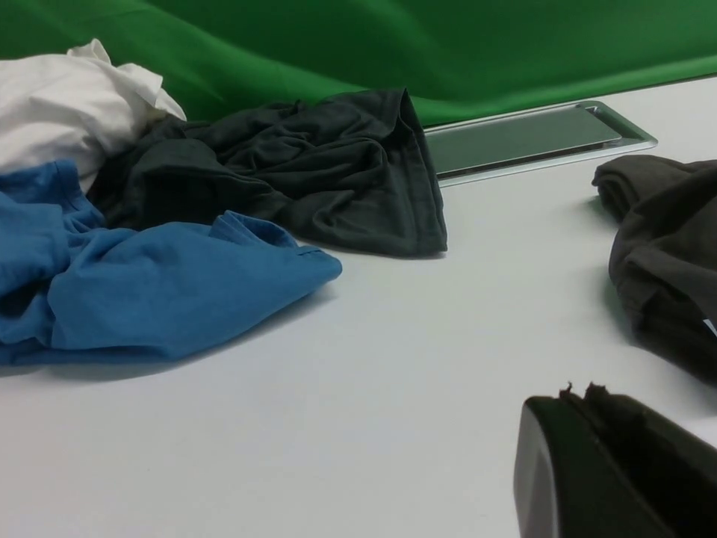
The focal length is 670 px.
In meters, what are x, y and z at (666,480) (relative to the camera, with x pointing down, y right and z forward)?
(0.028, 0.041, 0.093)

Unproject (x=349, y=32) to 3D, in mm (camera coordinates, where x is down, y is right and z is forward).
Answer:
(-213, -8, 612)

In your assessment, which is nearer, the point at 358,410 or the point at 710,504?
the point at 710,504

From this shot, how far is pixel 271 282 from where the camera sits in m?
0.412

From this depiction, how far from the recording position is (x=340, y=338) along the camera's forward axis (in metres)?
0.404

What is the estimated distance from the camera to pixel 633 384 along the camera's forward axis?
0.346 metres

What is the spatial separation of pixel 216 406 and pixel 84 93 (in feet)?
0.967

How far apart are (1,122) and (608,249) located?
442 millimetres

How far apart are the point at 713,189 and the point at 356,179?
0.803 feet

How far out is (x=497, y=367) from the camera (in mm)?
368

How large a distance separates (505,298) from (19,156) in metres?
0.362

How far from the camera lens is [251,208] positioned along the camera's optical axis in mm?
516

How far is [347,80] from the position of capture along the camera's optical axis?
2.076ft

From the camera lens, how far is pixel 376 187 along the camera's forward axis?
0.545 metres

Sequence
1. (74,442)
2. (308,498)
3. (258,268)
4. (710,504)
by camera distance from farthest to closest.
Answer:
(258,268) → (74,442) → (308,498) → (710,504)

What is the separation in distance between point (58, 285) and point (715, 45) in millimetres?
627

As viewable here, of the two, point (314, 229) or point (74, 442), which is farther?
point (314, 229)

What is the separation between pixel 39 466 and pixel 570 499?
0.327 meters

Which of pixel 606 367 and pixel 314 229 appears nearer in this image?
pixel 606 367

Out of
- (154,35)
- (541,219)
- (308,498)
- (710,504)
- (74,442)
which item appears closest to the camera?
(710,504)

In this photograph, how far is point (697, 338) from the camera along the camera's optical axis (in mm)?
349

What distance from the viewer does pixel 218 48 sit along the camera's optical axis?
60.2 cm

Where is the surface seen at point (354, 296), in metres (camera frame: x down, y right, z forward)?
(0.018, -0.003, 0.440)
